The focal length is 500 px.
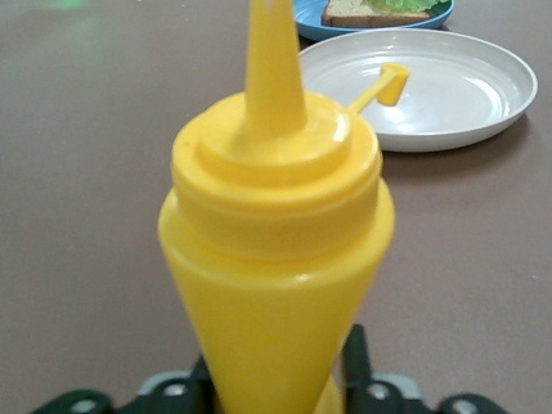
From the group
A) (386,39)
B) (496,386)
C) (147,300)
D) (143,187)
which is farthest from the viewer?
(386,39)

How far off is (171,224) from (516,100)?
34.4cm

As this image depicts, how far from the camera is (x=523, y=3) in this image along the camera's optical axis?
574 millimetres

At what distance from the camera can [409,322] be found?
9.12 inches

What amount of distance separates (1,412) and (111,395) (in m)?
0.044

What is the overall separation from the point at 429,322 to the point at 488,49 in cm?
28.6

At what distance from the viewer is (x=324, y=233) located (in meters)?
0.079

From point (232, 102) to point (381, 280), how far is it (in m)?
0.186

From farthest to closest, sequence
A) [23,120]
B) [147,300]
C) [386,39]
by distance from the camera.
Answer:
[386,39] → [23,120] → [147,300]

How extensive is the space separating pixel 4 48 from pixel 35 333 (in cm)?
43.5

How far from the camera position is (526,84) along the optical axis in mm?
360

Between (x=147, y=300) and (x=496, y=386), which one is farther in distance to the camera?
(x=147, y=300)

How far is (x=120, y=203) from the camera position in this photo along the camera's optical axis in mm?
324

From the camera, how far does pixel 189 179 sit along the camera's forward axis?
0.256 feet

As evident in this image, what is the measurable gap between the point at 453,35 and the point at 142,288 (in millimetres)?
349

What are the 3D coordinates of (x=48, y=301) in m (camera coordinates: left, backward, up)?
(0.114, -0.265, -0.047)

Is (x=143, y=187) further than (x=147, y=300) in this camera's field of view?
Yes

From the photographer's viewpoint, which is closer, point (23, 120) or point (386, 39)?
point (23, 120)

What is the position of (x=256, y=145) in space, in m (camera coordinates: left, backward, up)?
(0.003, -0.077, 0.009)

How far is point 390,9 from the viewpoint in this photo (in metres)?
0.512

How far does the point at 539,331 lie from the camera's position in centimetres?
21.9

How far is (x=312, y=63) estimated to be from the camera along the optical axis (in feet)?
1.413

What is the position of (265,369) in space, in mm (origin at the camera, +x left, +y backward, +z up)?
(2, -97, -31)
